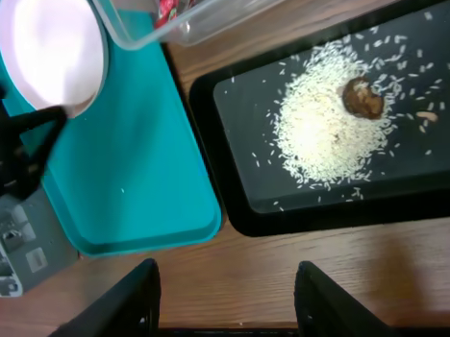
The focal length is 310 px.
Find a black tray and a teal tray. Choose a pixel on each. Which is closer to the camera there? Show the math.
Black tray: at (438, 186), depth ≈ 30.0 cm
Teal tray: at (127, 184), depth ≈ 45.4 cm
Compare the depths: 30.0 < 45.4
Answer: black tray
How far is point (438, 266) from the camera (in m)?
0.324
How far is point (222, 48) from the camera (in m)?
0.343
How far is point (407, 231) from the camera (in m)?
0.326
